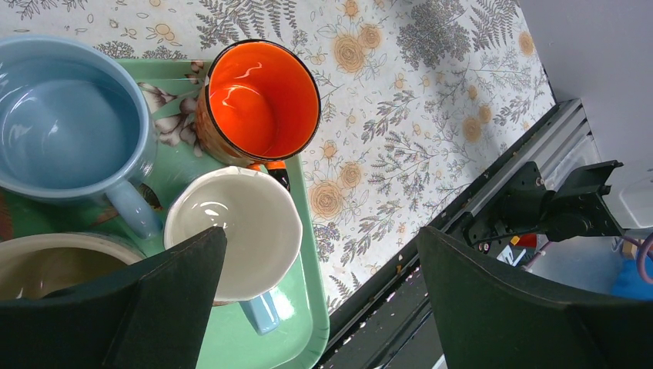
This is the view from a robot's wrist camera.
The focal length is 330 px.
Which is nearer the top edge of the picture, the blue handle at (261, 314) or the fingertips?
The fingertips
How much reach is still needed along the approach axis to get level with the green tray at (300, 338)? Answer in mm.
17 millimeters
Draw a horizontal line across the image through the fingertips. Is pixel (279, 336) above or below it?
Below
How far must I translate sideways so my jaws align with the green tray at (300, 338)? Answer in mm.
Left by 26 millimeters
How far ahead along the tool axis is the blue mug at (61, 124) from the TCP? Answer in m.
0.113 meters
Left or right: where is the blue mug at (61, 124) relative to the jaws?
Left
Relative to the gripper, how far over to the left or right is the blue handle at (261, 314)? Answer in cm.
Left by 4.2 centimeters
